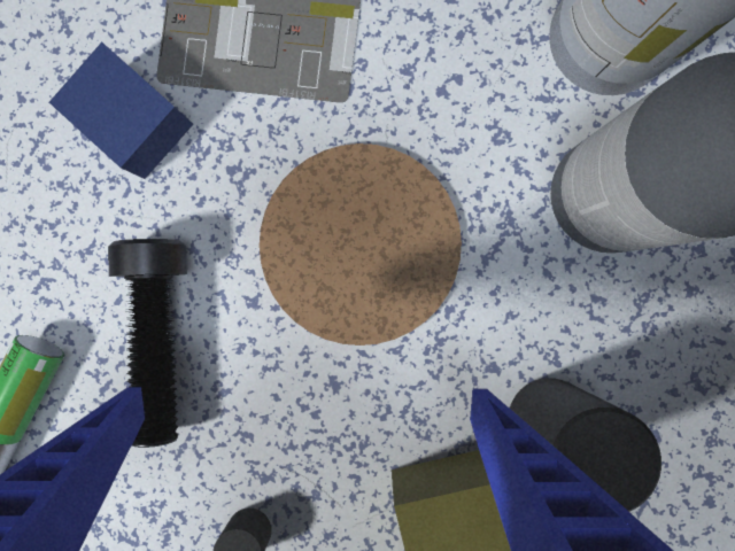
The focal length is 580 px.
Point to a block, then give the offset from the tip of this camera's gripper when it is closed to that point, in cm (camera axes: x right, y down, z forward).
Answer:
(448, 506), offset (4.6, 4.5, 4.2)

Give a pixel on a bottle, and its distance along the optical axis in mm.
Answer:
[704, 154], 150 mm

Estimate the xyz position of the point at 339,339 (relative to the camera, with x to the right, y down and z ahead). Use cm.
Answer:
(-1.2, 2.7, 24.9)

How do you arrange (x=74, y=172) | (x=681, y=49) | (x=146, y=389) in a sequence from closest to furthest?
(x=681, y=49) < (x=146, y=389) < (x=74, y=172)

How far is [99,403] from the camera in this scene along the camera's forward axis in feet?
0.83

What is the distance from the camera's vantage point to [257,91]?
10.03 inches

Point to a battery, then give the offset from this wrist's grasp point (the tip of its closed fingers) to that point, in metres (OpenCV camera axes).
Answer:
[1,416], offset (-0.133, 0.021, 0.067)

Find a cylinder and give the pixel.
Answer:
(594, 437)

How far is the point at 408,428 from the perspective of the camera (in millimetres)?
251

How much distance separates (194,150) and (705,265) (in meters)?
0.22

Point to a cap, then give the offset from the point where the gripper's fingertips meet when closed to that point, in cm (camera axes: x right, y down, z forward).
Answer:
(245, 532), offset (-3.1, 6.4, 6.1)

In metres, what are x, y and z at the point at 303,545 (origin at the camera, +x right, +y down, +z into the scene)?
(-0.028, 0.117, 0.251)

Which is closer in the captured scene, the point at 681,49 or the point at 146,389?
the point at 681,49

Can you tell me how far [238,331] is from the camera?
0.25 meters

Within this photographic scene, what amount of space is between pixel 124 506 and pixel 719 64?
0.27m

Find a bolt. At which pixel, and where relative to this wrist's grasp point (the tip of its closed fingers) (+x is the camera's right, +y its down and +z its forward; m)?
[151, 330], offset (-0.070, -0.015, 0.064)

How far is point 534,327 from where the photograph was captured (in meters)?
0.25

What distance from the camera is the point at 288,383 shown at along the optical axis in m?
0.25

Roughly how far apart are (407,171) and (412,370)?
0.09 m

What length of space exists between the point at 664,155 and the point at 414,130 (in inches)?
4.56

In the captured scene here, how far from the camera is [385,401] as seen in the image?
0.25 metres

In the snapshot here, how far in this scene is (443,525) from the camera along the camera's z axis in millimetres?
209
